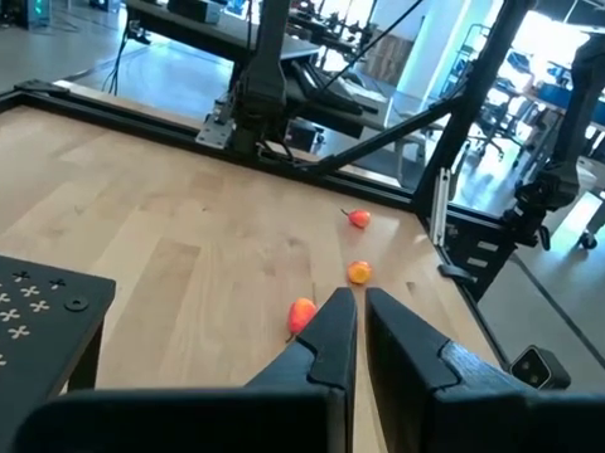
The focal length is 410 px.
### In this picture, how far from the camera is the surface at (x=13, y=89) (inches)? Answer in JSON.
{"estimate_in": 26.7}

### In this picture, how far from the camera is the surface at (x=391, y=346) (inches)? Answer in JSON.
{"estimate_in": 3.0}

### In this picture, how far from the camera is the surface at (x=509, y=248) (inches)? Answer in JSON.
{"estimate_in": 33.2}

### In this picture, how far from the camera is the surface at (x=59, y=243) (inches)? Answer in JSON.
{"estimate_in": 17.0}

